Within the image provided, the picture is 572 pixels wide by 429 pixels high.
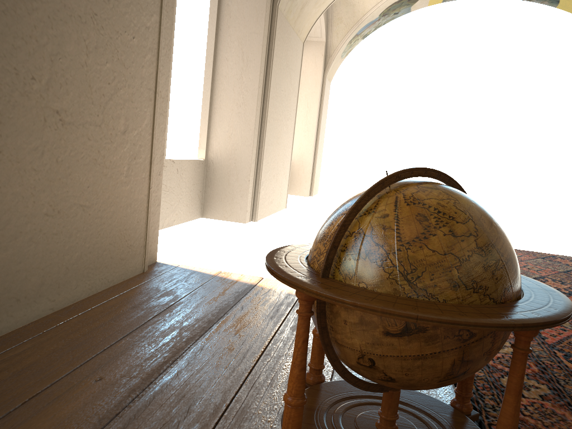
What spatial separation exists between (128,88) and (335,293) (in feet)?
11.9

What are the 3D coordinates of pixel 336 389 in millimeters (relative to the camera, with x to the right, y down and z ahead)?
(267, 871, 2612)

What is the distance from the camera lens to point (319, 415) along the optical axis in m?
2.34

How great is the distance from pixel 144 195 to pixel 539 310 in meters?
4.21

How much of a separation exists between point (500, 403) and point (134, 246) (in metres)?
3.64

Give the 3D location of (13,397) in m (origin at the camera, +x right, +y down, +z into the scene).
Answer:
(-1.46, 0.92, 2.64)

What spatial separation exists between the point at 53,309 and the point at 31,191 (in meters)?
1.00

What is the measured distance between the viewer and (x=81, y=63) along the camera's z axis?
12.6 ft

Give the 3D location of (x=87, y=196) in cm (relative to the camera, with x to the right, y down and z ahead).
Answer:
(-167, -23, 417)

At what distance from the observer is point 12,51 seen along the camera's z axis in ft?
10.4

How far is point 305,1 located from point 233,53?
2.72m

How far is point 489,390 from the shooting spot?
10.8 ft

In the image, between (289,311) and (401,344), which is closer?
(401,344)

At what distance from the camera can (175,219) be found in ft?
28.0

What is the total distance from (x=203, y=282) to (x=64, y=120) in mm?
2187

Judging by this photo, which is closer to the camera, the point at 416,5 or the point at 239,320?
the point at 239,320

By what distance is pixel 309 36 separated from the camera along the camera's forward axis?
650 inches

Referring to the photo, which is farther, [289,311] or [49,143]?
[289,311]

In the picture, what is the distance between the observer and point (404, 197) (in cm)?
193

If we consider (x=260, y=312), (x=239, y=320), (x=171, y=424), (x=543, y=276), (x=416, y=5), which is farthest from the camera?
(x=416, y=5)

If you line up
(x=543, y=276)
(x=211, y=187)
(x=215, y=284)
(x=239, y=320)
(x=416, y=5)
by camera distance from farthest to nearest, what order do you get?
(x=416, y=5) > (x=211, y=187) > (x=543, y=276) > (x=215, y=284) > (x=239, y=320)

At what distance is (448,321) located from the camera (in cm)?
156

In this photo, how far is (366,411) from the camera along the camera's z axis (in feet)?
7.91
